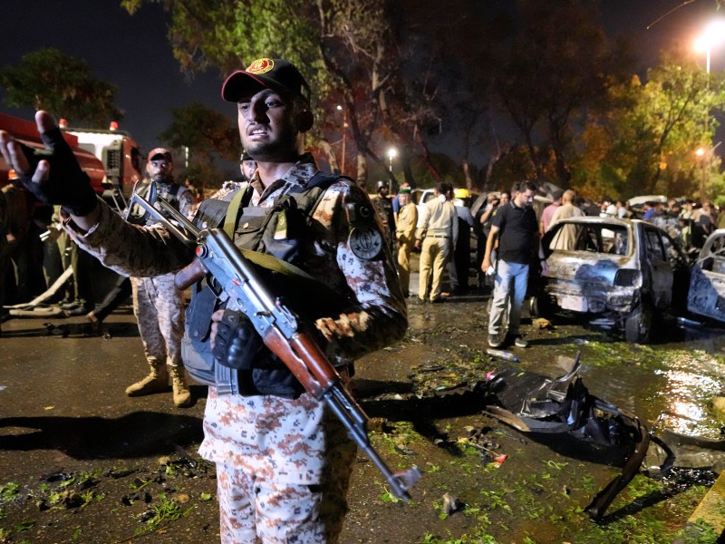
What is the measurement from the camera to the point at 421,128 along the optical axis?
26782mm

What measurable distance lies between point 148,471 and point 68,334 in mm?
3983

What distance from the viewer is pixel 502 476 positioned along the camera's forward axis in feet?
11.2

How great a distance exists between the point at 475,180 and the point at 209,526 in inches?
1368

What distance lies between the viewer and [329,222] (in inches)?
61.6

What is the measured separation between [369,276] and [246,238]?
44 cm

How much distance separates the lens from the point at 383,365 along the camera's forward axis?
5.51 metres

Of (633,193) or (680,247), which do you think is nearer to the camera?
(680,247)

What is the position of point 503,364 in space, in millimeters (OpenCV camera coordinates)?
(1712, 1118, 5777)

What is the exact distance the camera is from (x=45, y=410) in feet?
13.7

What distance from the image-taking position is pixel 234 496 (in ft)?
5.45

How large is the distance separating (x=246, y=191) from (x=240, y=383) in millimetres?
721

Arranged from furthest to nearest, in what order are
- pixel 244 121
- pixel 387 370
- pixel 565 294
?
pixel 565 294 → pixel 387 370 → pixel 244 121

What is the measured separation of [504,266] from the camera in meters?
6.37

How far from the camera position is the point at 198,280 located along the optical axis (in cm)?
164

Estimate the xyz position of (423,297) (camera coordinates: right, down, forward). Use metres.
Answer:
(1.17, 0.50, 9.14)

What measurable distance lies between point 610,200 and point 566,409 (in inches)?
720

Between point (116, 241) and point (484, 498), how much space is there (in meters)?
2.75

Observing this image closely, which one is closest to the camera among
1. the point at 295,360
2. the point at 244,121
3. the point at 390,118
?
the point at 295,360

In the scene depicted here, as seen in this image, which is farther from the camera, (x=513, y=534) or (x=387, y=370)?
(x=387, y=370)

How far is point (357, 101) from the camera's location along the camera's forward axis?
27.3 m

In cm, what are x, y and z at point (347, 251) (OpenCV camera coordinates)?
(-5, -7, 156)

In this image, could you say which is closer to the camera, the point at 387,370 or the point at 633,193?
the point at 387,370
